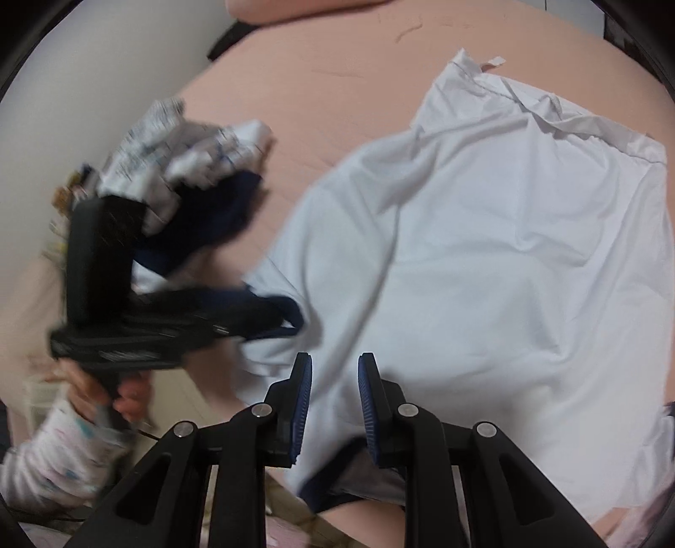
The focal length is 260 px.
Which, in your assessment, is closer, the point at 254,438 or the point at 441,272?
the point at 254,438

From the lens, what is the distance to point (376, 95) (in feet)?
0.78

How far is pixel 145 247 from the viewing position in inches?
8.63

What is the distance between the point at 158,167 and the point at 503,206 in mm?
289

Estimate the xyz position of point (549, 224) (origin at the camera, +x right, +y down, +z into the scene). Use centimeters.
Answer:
(15.4, -5.1, 13.7)

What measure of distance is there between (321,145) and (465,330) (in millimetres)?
222

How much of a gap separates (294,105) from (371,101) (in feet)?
0.38

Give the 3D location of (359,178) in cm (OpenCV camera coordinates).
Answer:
(1.7, -8.7, 18.1)

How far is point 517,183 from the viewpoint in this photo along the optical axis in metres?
0.15

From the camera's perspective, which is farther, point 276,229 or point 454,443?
point 276,229

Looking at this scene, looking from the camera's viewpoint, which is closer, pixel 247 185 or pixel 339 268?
pixel 339 268

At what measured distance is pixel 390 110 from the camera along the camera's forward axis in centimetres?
22.4

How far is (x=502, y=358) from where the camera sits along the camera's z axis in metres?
0.13

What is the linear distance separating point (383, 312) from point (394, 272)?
0.090 ft

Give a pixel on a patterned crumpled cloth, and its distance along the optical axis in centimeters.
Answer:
(190,143), 19.4 centimeters

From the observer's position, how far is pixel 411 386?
148 mm

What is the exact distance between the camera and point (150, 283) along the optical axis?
24.8 cm

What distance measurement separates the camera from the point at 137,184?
0.17 m
